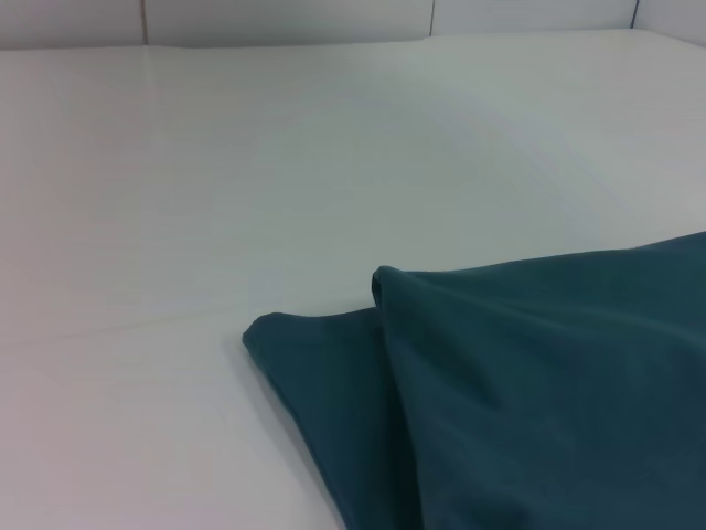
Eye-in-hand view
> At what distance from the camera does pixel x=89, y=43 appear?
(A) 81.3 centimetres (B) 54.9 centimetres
(A) 81.3 centimetres
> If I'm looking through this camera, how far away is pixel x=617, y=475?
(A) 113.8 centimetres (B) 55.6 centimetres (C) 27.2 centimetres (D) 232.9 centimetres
(C) 27.2 centimetres
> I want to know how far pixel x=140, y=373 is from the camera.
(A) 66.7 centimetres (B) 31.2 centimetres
(B) 31.2 centimetres
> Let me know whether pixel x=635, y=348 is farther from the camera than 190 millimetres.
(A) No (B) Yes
(B) Yes
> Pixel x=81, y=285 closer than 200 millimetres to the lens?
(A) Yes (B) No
(B) No
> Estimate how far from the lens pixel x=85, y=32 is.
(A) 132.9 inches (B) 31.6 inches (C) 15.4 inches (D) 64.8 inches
(B) 31.6 inches
